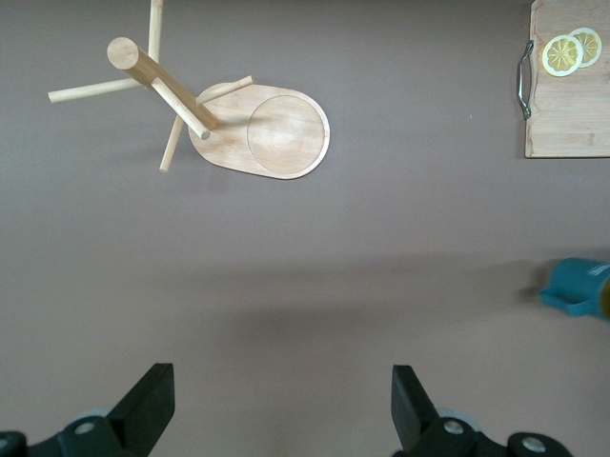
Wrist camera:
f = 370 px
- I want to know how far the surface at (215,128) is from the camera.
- 22.3 in
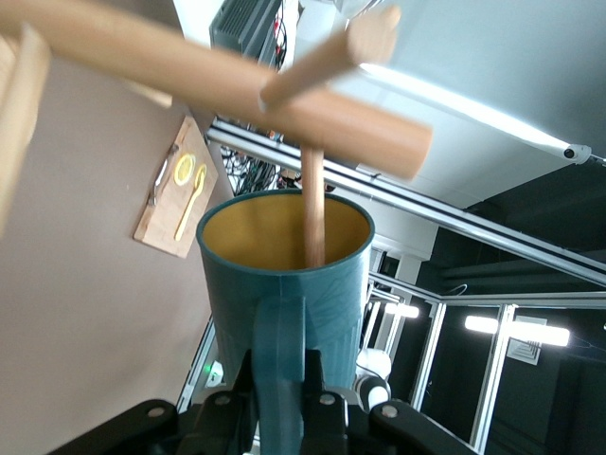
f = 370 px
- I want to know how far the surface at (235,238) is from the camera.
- 7.1 in
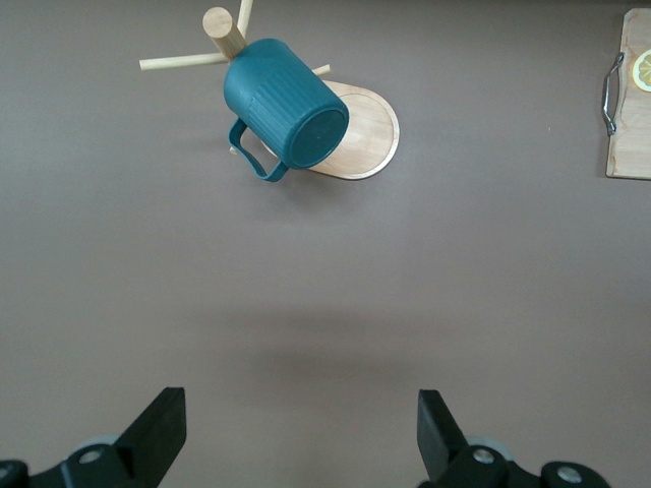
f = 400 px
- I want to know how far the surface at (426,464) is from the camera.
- 5.5 in
